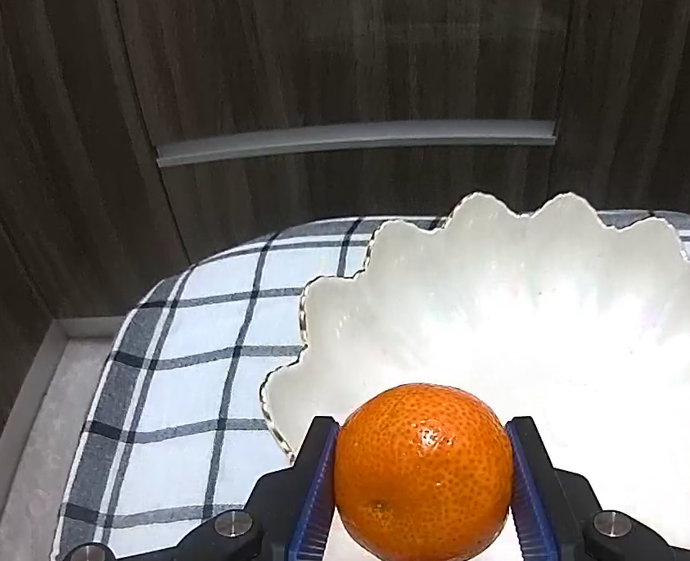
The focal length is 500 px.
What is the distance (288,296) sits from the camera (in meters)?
0.355

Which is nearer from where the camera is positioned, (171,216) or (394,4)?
(394,4)

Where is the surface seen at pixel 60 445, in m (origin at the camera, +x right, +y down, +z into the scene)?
(-0.573, 0.309, 0.841)

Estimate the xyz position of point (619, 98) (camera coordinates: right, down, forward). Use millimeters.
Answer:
(376, -264, 599)

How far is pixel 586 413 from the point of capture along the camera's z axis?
25.2 cm

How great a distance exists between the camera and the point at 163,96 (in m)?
0.645

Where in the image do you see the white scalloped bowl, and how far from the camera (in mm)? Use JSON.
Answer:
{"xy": [674, 335], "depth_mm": 263}

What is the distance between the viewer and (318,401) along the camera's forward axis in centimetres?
23.6

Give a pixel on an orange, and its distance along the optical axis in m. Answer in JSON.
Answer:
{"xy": [421, 476], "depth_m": 0.094}

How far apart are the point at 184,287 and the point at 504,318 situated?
0.236 m

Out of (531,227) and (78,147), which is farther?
(78,147)

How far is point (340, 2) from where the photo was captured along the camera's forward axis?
21.84 inches

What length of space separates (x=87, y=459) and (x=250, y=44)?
528mm

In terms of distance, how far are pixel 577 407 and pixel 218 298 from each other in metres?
0.253

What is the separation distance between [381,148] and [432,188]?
101 millimetres

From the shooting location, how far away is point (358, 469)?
100mm

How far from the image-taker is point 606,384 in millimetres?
264

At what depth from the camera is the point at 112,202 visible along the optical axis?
0.766 metres
